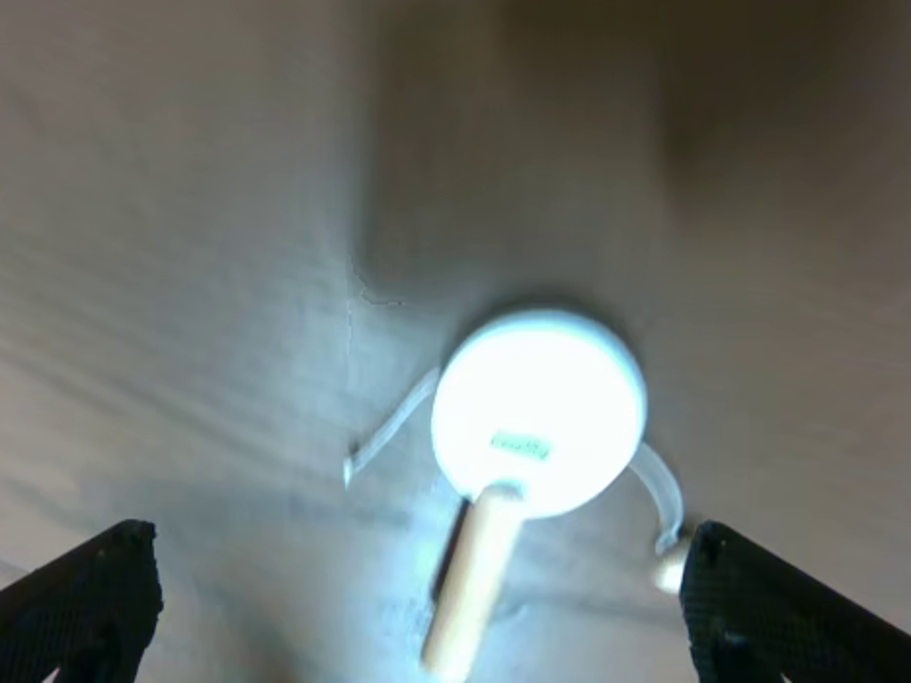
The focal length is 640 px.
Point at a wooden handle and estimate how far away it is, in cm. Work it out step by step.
Pixel: (494, 518)
Edges: (446, 573), (497, 591)
Apparent span = √((497 - 446)² + (591 - 573)²) = 54 px
True span ≈ 1.4 cm
Distance = focal length × true span / apparent span = 640 × 1.4 / 54 = 16.6 cm
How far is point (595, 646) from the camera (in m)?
0.18
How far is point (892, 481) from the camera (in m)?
0.16
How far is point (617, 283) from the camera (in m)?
0.15
